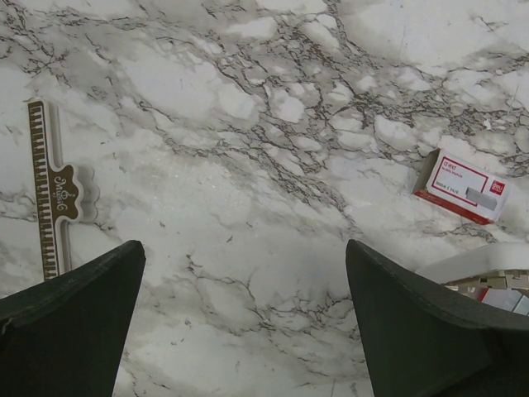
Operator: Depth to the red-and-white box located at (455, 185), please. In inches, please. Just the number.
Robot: 11.3
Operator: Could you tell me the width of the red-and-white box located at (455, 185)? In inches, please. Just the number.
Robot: 1.6
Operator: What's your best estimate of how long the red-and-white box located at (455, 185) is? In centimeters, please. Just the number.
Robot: 7.1
